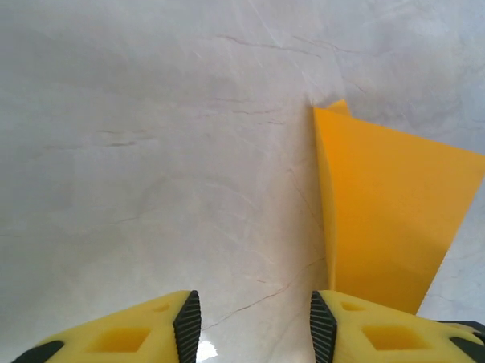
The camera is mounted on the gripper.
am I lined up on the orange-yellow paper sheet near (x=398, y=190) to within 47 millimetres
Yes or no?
No
